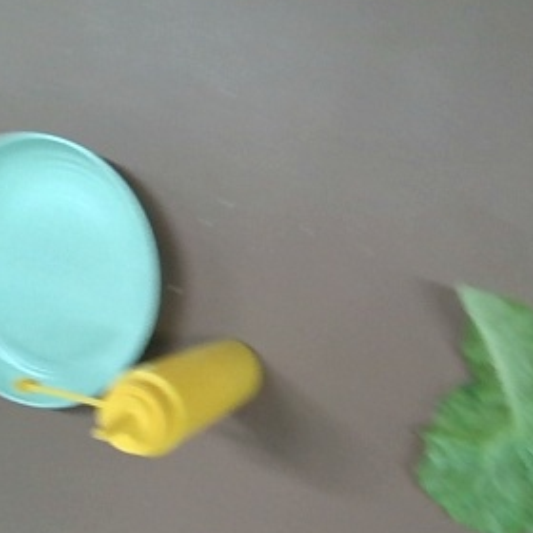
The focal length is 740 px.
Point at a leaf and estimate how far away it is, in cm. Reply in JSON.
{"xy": [518, 438], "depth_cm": 45.7}
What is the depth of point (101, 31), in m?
0.514
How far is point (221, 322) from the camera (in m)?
0.523
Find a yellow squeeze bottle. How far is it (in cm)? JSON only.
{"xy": [183, 391], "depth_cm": 40.4}
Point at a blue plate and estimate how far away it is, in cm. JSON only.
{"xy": [40, 261], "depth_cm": 55.7}
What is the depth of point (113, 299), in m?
0.540
